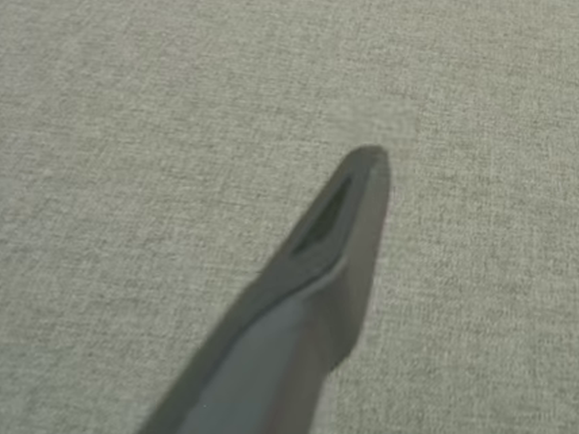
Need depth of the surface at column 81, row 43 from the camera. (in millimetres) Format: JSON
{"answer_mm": 268}
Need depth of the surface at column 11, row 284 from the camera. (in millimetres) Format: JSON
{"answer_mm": 205}
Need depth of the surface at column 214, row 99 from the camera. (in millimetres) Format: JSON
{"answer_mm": 243}
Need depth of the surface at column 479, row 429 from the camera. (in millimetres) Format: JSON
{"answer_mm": 166}
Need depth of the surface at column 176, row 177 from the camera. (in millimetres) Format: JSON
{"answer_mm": 222}
